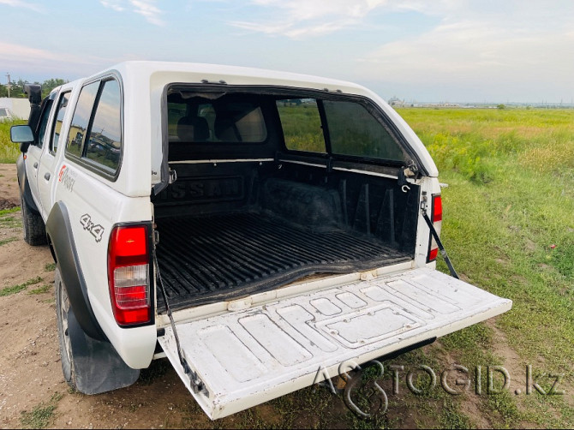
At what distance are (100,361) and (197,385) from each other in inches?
40.1

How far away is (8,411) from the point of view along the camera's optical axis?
2600 millimetres

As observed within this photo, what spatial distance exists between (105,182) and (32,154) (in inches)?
114

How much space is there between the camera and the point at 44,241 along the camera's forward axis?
550 centimetres

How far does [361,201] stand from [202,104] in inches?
76.7

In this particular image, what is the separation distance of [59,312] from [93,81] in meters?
1.57

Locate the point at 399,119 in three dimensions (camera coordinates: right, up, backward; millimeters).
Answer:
(818, 693, -3141)

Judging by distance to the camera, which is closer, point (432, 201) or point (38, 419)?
point (38, 419)

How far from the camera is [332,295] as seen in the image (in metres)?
2.68

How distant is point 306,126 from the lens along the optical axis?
4.53 m

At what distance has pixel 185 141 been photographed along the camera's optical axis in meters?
4.55

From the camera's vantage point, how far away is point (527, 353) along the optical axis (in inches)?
134

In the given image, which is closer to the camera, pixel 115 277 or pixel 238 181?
pixel 115 277

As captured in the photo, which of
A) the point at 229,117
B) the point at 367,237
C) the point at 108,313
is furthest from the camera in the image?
the point at 229,117

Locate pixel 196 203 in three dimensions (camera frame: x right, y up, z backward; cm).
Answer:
(-101, 13, -485)

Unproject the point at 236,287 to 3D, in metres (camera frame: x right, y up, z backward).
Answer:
(-0.30, -0.44, -2.60)

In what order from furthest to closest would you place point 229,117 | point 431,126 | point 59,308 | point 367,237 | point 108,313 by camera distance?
point 431,126 > point 229,117 > point 367,237 > point 59,308 > point 108,313

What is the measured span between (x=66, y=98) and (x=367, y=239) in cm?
284

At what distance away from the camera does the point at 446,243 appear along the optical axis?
5.75 meters

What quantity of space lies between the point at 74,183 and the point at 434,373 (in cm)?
275

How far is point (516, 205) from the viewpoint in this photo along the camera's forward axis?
7559mm

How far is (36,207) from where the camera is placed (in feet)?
15.5

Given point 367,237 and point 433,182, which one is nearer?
point 433,182
